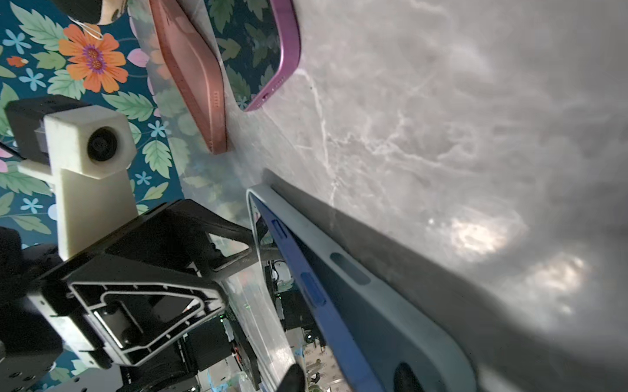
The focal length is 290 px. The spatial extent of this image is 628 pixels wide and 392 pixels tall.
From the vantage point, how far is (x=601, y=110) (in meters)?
0.041

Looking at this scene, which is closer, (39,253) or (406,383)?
(406,383)

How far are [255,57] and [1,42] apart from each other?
651mm

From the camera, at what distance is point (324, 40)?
0.097 meters

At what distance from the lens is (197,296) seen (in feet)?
0.645

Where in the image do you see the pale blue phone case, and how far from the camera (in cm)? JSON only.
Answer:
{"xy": [442, 347], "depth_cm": 7.7}

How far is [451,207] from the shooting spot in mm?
69

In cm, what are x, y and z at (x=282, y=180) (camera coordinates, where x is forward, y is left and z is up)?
(15.8, 1.5, 0.7)

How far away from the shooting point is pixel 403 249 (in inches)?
3.49

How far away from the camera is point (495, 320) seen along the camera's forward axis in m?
0.066

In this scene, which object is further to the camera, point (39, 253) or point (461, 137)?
point (39, 253)

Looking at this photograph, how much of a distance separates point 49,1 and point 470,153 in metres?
0.741

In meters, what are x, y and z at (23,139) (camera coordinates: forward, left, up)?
(0.206, 0.180, 0.032)

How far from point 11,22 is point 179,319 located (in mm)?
624

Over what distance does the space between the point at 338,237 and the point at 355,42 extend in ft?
0.225

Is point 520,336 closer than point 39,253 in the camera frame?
Yes

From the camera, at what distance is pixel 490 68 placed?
5.4 cm

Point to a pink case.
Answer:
(189,63)

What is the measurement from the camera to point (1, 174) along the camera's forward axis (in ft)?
1.899
